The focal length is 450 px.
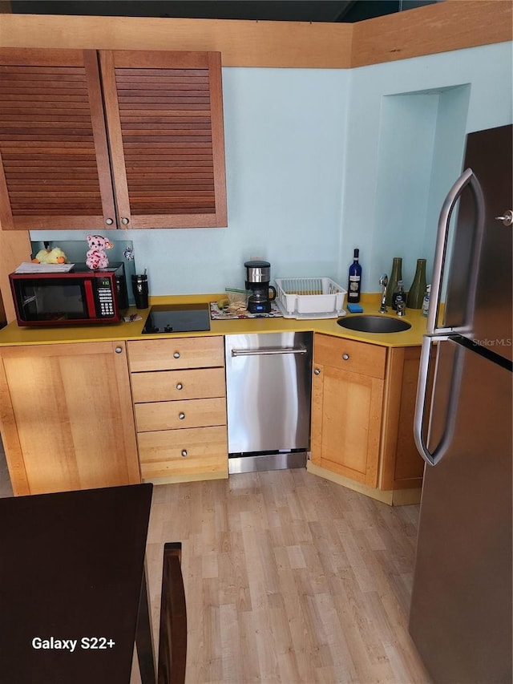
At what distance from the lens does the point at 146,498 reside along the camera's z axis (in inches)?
44.2

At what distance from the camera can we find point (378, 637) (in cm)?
162

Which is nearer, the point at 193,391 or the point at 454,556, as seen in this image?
the point at 454,556

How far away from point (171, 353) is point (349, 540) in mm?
1212

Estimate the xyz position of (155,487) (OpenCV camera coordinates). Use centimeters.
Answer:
(-56, 80, 246)

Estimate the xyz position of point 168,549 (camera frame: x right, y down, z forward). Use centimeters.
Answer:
(-16, 38, 81)

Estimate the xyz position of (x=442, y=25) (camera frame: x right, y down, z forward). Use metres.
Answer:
(0.86, -1.46, 2.06)

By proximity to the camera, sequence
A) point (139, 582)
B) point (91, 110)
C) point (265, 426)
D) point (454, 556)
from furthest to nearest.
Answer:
point (265, 426) > point (91, 110) > point (454, 556) > point (139, 582)

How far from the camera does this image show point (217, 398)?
7.62 feet

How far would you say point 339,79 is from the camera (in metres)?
2.45

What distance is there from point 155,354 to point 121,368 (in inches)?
7.0

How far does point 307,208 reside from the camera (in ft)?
8.68

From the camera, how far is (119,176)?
213cm

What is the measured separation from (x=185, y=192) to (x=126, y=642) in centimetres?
191

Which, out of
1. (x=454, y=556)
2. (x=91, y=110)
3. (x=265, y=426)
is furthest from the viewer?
(x=265, y=426)

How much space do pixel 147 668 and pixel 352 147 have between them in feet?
8.31

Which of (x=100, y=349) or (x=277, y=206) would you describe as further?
(x=277, y=206)

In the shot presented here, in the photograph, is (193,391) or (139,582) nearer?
(139,582)

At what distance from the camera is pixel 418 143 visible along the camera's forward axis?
97.0 inches

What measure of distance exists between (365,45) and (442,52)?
1.40 feet

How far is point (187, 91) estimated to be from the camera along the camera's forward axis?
2.05m

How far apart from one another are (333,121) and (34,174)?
160 cm

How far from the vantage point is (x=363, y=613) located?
1.71 meters
